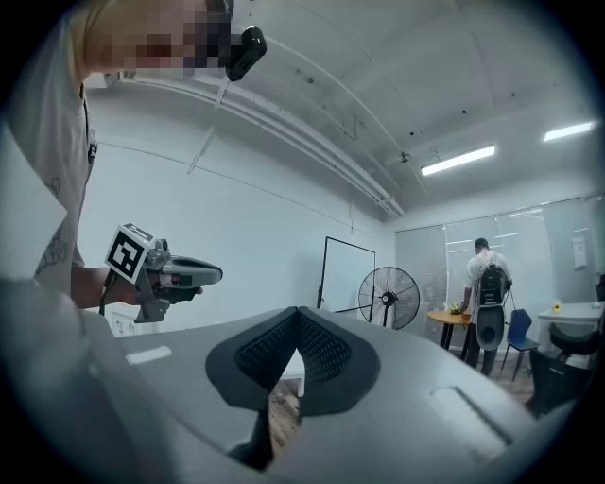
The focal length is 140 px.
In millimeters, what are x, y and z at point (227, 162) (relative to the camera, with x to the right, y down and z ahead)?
(-826, -874, 1388)

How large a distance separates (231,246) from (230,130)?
1454mm

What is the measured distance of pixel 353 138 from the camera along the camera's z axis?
1742 millimetres

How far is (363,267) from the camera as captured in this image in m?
1.959

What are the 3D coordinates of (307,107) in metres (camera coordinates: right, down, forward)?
(0.104, -2.056, 1.744)

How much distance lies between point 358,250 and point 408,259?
1.487 meters

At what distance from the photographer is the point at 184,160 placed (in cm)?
111.5

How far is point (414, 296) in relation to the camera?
49.89 inches

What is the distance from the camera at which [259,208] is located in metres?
1.537

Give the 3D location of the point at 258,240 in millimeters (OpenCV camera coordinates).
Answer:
(-450, 8, 1479)

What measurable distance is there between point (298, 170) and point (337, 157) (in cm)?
58.3

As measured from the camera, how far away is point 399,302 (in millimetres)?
1383

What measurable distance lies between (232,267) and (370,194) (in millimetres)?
2340

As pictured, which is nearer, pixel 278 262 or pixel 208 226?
pixel 208 226

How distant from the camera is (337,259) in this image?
1.666 m

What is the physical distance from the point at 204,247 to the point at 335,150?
1765mm

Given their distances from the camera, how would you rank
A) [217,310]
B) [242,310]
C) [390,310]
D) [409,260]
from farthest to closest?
[409,260], [390,310], [242,310], [217,310]

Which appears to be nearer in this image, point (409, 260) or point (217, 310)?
point (217, 310)

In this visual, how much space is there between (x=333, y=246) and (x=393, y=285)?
2.867 feet

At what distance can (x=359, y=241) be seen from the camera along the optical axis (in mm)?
2477

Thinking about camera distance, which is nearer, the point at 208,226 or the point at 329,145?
the point at 208,226

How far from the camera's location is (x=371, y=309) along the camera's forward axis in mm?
1570

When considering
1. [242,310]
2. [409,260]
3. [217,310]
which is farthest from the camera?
[409,260]
